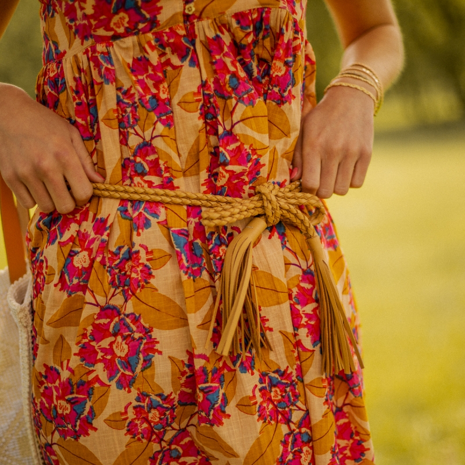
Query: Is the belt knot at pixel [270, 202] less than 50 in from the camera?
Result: yes
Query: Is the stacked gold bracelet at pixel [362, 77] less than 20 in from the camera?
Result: no
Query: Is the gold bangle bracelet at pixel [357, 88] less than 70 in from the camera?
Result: yes
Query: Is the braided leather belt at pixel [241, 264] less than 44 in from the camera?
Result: yes
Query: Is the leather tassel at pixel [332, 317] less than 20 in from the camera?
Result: no
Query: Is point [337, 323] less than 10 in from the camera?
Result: no
